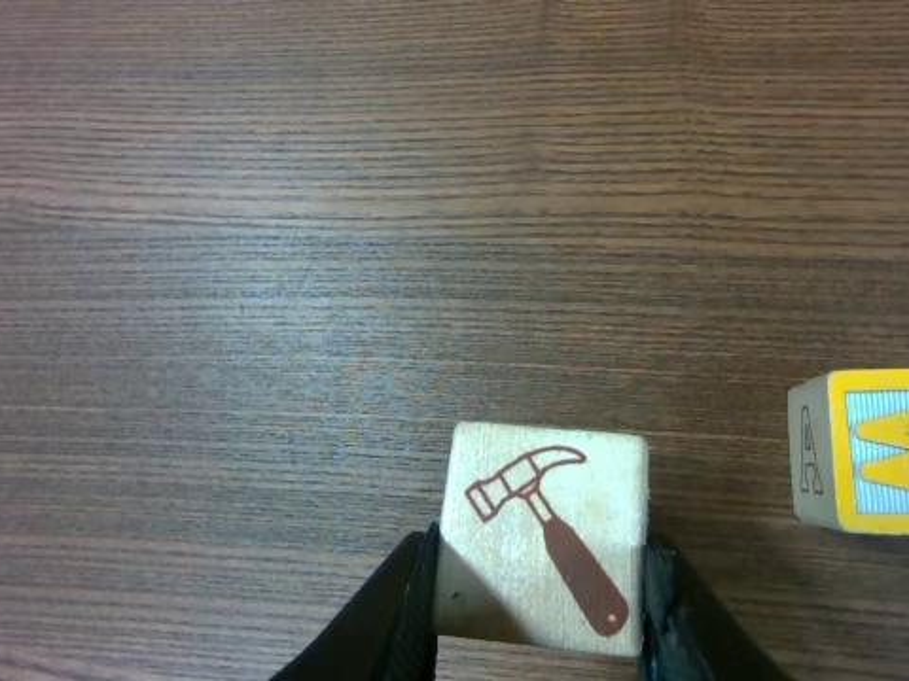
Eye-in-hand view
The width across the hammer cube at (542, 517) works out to 2.9 cm.
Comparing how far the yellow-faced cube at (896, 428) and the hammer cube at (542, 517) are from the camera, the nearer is the hammer cube.
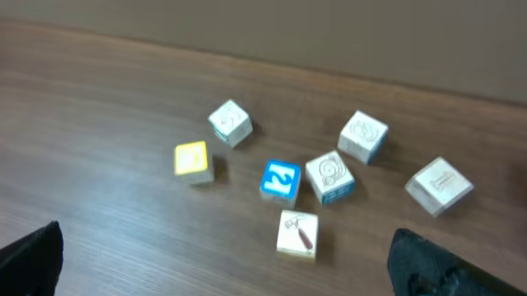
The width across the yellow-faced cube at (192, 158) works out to 3.4 cm.
